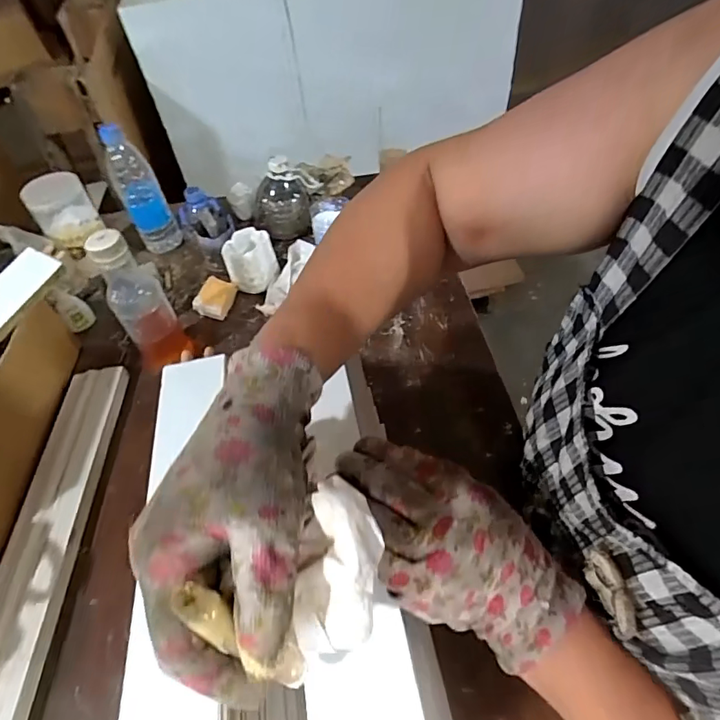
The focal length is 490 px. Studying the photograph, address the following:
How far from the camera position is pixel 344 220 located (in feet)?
1.049

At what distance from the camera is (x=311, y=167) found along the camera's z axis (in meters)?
0.828

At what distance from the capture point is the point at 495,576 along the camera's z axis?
0.257 metres

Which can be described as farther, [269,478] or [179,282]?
[179,282]

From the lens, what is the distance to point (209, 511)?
0.633ft

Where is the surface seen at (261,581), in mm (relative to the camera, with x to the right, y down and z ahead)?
(-38, 84, 188)

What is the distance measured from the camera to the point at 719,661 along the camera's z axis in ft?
0.721

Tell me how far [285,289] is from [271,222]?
137 millimetres

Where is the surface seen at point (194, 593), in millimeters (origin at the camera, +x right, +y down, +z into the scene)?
(-63, 89, 188)

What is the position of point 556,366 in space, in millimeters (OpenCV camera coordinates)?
(131, 4, 328)

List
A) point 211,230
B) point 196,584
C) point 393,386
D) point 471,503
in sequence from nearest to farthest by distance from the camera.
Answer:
point 196,584, point 471,503, point 393,386, point 211,230

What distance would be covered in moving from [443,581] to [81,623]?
422 millimetres

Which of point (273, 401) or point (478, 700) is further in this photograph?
point (478, 700)

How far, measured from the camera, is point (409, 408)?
23.77 inches

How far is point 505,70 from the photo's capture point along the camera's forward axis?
1.379 m

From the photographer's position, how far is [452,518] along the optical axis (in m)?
0.254

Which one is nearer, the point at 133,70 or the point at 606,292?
the point at 606,292

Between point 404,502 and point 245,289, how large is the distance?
0.566m

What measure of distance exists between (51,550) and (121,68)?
101.7cm

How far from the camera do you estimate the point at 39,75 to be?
0.891 m

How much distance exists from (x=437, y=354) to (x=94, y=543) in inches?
17.85

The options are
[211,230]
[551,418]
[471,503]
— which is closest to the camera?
[471,503]

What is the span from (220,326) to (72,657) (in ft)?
1.399
